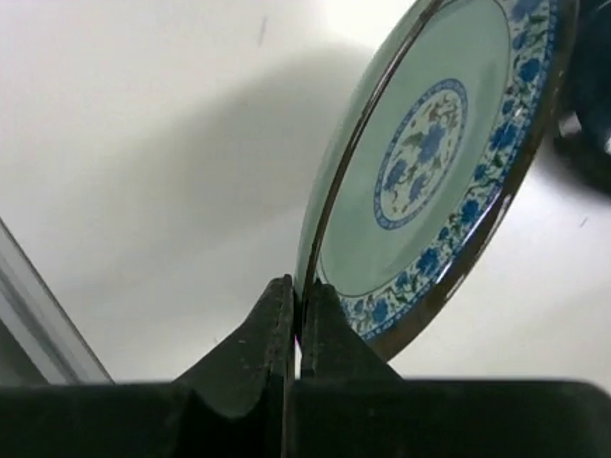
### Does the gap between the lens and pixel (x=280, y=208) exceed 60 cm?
No.

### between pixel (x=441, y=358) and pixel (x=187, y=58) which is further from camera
Pixel (x=441, y=358) is farther.

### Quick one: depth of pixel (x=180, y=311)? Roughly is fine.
I'd estimate 32 cm.

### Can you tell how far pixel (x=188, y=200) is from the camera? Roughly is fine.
Pixel (x=188, y=200) sits about 31 cm away.

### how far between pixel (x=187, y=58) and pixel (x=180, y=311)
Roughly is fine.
About 14 cm.

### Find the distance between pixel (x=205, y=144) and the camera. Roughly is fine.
30 cm or so.

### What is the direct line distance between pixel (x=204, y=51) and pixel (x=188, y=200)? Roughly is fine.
8 cm

